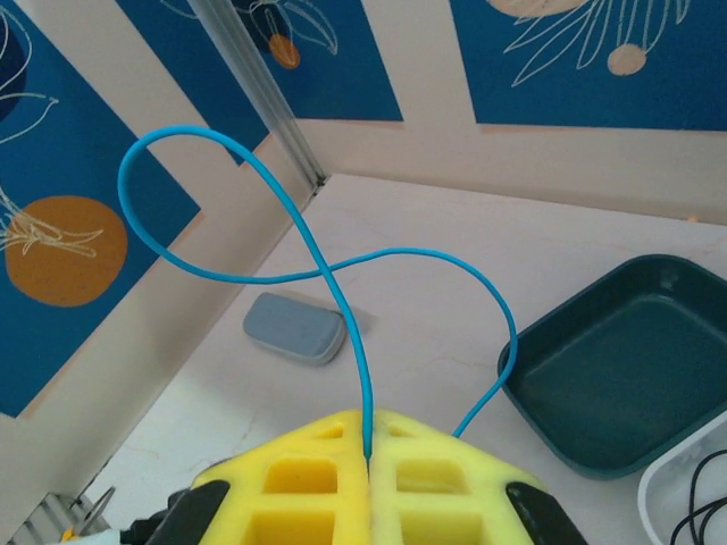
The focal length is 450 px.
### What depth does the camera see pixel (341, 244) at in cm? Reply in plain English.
It's about 78.5 cm away.

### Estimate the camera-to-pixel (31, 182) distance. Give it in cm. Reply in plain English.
I'd say 57.8 cm.

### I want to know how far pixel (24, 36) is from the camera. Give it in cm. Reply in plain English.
Around 54.3 cm.

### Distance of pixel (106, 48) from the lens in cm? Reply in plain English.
It's about 61.3 cm away.

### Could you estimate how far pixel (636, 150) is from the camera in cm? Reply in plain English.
The depth is 54.3 cm.

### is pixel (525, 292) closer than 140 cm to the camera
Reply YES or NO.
YES.

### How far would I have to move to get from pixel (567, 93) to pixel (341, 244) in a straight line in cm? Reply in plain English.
Straight line: 41.4 cm.

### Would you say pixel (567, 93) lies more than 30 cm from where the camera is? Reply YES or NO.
YES.

